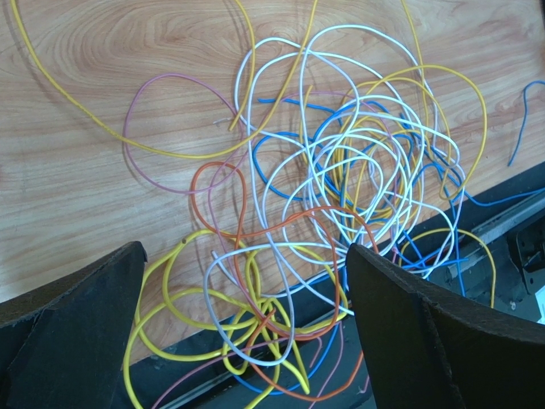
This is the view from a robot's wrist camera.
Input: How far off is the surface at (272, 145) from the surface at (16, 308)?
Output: 0.192 metres
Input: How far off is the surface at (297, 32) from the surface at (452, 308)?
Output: 0.237 metres
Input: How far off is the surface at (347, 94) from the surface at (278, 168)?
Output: 0.091 metres
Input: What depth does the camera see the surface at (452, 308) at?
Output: 0.085 metres
